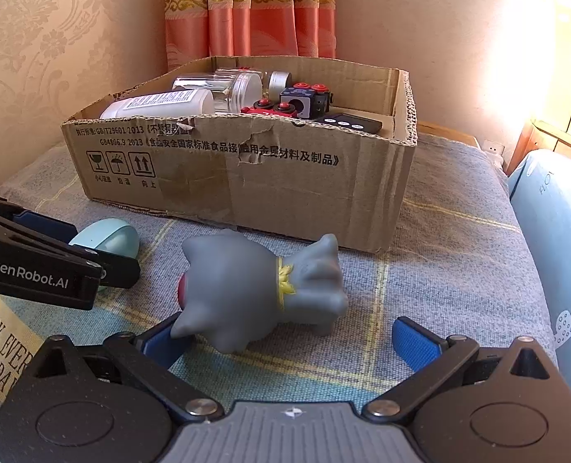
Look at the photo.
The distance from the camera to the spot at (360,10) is 78.9 cm.
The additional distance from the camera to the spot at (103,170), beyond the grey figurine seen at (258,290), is 8.2 cm.
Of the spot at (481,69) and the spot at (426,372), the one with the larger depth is the spot at (481,69).
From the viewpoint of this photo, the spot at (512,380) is 5.4 cm away.
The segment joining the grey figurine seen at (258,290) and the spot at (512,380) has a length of 9.7 cm.
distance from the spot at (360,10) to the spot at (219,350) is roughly 104.9 cm
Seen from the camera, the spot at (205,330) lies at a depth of 11.7 cm.
